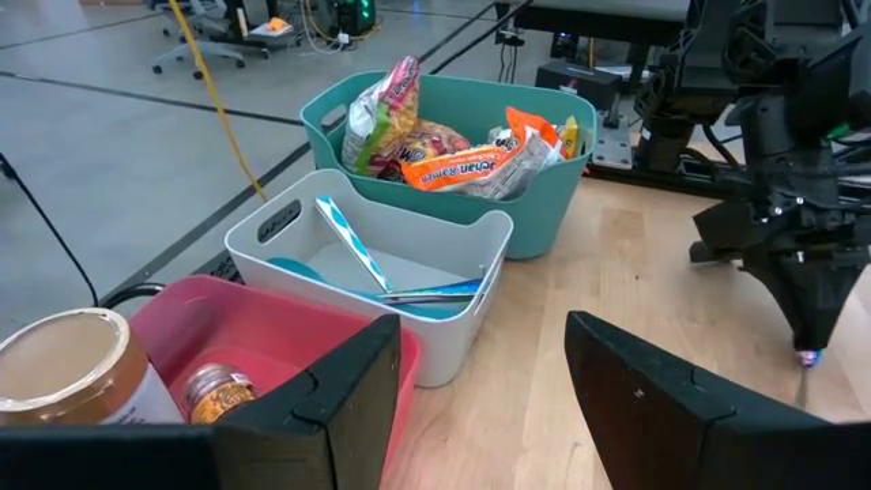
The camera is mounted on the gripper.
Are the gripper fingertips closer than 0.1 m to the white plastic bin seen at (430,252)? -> no
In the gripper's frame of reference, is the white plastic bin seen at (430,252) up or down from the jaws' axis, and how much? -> 0.087 m down
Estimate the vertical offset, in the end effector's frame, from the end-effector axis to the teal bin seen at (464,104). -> 0.039 m up
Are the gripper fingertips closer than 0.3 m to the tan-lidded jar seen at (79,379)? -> yes
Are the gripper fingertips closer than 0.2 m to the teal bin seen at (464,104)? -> no
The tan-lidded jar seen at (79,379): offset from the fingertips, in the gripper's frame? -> 0.168 m left, then 0.063 m down, then 0.063 m forward
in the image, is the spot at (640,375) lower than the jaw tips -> yes
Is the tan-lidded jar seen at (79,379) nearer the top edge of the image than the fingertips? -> no
